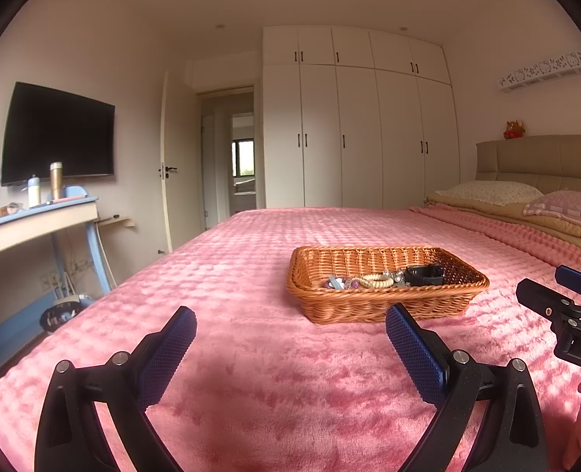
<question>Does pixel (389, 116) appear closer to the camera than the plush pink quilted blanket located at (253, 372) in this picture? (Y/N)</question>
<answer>N</answer>
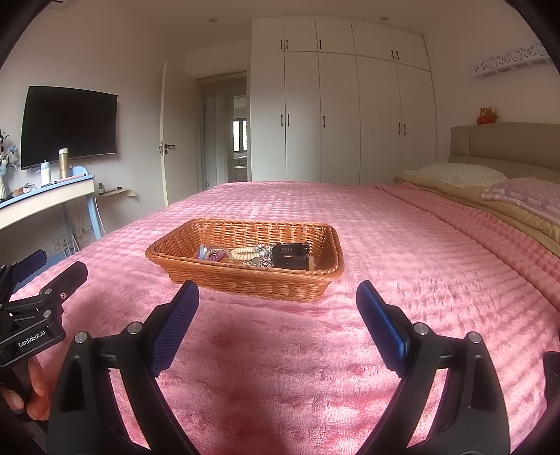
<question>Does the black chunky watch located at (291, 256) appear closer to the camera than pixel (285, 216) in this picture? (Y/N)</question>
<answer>Y</answer>
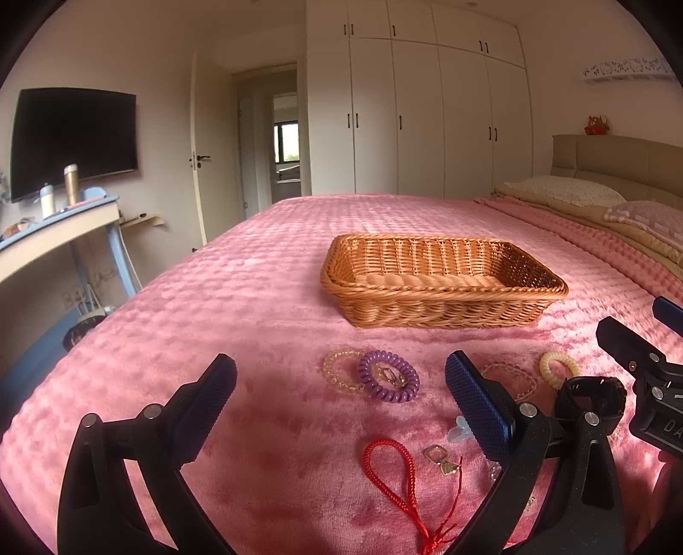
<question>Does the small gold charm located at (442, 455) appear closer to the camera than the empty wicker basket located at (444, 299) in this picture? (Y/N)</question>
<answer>Y</answer>
